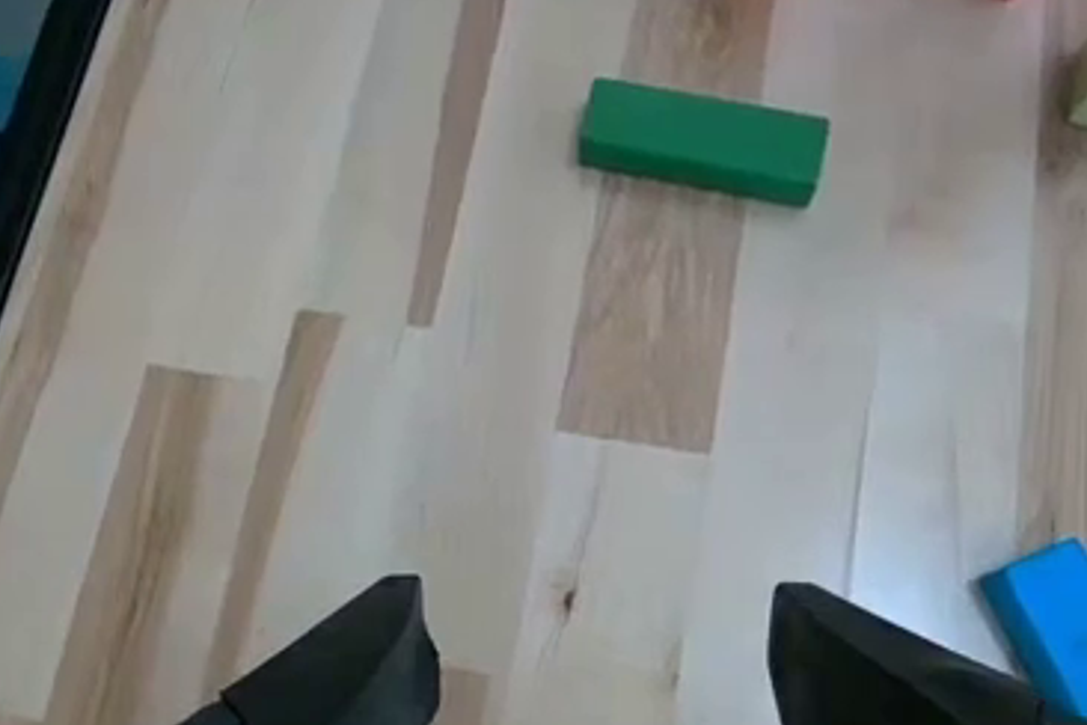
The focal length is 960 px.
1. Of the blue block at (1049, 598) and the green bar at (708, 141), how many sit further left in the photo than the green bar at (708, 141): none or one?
none
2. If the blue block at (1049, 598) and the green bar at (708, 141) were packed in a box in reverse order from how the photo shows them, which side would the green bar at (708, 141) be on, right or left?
right
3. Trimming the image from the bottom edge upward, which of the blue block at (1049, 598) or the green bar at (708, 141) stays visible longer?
the green bar
